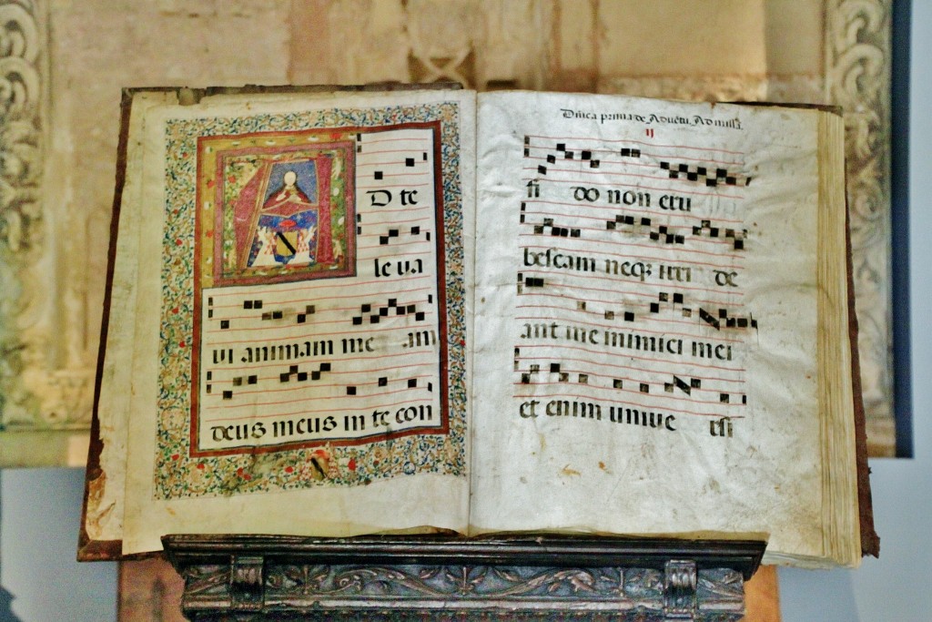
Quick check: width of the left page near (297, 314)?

0.41 meters

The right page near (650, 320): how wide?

0.43 meters

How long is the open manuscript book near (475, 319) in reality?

0.86 meters

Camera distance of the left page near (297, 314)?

1.73 meters

